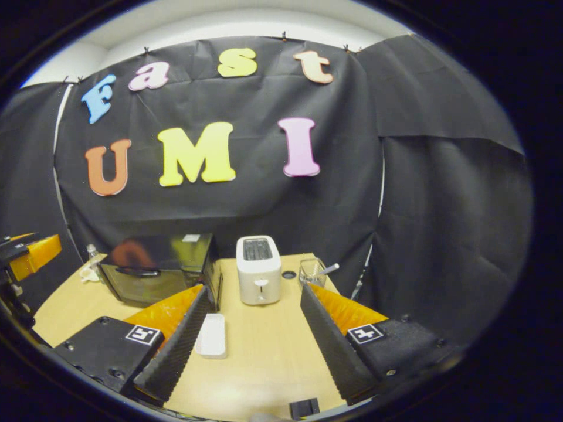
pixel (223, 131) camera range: 70.6 centimeters
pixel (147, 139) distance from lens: 63.3 centimeters
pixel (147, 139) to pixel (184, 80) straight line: 39.7 centimeters
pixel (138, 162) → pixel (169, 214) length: 31.5 centimeters
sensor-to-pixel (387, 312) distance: 69.5 centimeters
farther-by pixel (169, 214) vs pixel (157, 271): 36.3 centimeters
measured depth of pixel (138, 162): 62.1 centimeters
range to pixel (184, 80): 60.6 centimeters
